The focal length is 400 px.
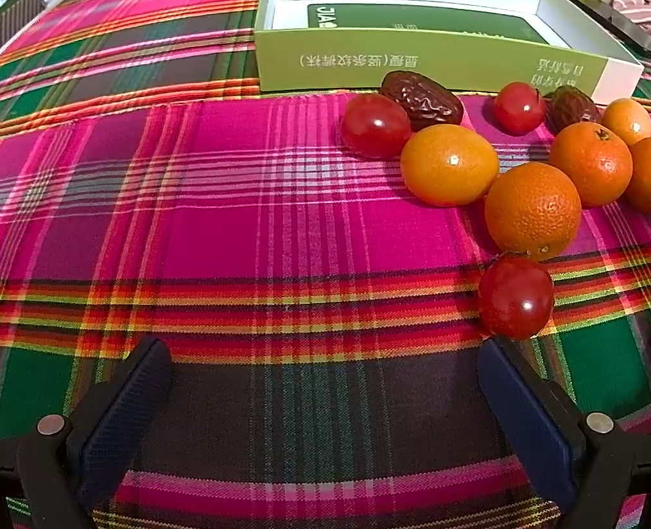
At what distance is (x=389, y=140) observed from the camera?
15.3cm

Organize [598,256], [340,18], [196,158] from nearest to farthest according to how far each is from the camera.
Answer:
1. [598,256]
2. [196,158]
3. [340,18]

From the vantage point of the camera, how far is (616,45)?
0.617ft

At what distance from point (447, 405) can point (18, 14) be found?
23.22 inches

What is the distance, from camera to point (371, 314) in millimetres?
128

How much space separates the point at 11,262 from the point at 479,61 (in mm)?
251

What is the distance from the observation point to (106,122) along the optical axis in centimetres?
18.5

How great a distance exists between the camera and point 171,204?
0.501 feet

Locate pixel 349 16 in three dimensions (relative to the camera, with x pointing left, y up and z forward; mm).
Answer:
(-18, 181, 248)

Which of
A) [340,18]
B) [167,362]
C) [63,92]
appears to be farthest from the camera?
[340,18]

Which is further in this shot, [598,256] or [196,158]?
[196,158]

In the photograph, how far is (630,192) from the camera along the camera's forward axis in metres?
0.143

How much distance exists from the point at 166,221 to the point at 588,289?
0.169 metres

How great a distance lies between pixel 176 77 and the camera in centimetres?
20.7

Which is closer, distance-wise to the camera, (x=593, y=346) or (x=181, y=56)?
(x=593, y=346)

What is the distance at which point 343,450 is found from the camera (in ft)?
0.344

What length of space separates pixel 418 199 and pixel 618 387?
0.108 m

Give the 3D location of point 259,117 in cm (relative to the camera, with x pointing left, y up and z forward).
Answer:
(3.2, 7.1, 18.1)

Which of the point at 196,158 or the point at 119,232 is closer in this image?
the point at 119,232

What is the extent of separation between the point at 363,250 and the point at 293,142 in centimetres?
6.5

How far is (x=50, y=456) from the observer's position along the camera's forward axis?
5.6 centimetres

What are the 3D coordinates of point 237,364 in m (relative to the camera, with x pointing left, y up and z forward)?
(0.027, -0.032, 0.119)

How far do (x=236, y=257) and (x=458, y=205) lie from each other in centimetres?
8.4
